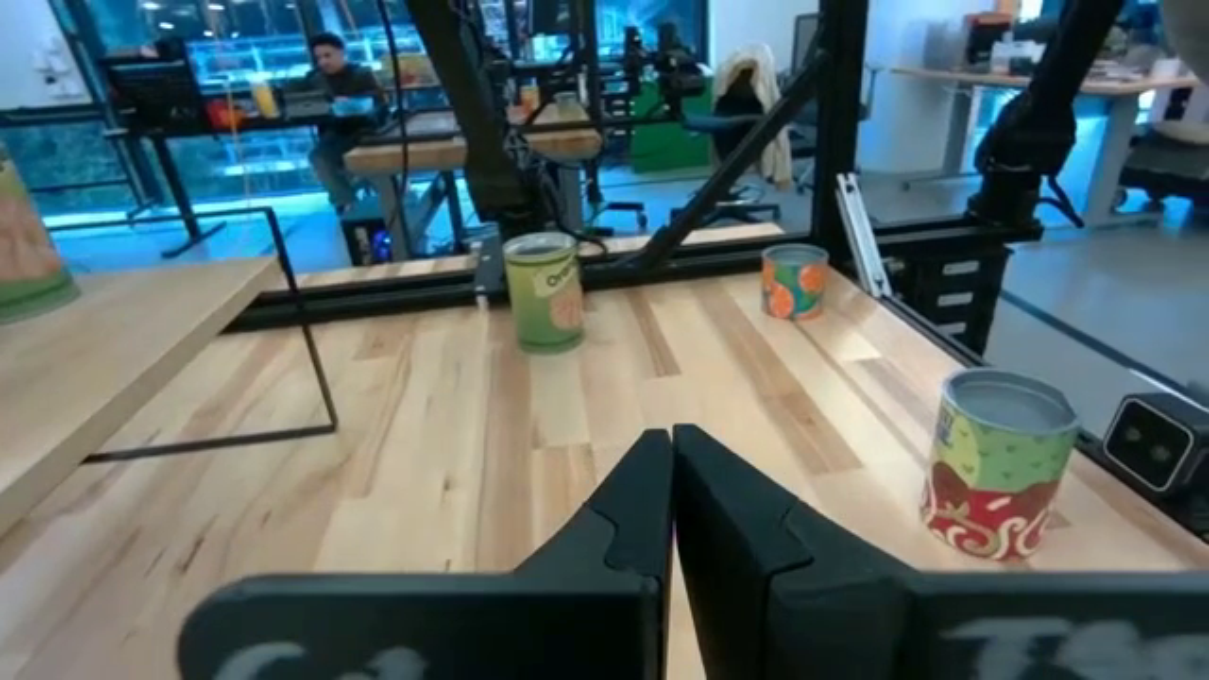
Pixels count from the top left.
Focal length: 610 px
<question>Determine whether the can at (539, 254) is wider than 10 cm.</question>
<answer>no</answer>
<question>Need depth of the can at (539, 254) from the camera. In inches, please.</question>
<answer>approximately 22.4 in</answer>
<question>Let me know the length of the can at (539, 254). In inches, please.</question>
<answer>approximately 4.5 in</answer>
